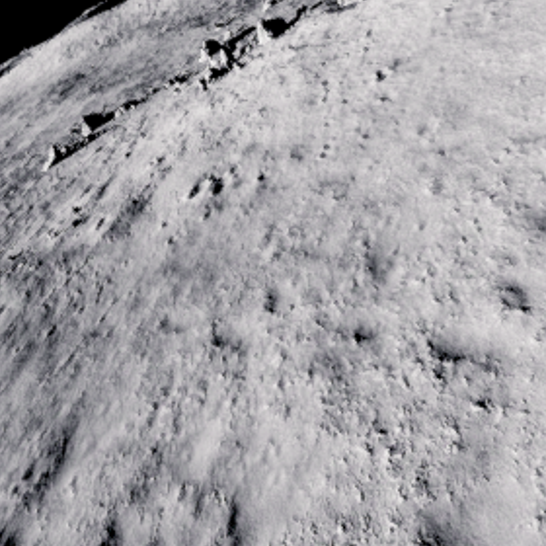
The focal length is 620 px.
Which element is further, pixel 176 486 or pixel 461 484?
pixel 176 486

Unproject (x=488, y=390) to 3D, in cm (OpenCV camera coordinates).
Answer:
(221, 114, 715)

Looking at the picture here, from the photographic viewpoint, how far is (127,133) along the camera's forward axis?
34.0 meters

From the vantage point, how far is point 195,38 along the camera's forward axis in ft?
198

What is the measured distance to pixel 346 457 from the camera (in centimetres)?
758

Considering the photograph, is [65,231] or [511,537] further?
[65,231]

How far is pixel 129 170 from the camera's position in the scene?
964 inches

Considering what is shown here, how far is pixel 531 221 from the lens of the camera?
856 centimetres

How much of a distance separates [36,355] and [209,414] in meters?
6.68

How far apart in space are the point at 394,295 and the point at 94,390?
19.3 feet

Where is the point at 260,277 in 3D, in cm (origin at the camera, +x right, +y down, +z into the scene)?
(-26, 1, 1160)

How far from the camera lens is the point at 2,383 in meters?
14.2

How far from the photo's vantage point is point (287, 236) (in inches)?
479

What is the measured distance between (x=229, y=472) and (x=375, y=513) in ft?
7.18

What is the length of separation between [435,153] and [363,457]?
5.91 metres

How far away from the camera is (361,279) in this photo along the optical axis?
9815mm

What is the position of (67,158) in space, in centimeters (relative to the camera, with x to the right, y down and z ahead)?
(-1349, -746, 3926)

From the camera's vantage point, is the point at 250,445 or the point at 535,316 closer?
the point at 535,316

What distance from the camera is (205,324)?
1144cm

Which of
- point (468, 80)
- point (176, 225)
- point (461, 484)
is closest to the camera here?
point (461, 484)

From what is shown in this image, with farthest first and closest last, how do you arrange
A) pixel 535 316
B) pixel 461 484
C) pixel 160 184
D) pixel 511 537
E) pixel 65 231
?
1. pixel 65 231
2. pixel 160 184
3. pixel 535 316
4. pixel 461 484
5. pixel 511 537

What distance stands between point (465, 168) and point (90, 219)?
14692mm

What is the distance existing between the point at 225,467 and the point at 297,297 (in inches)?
117
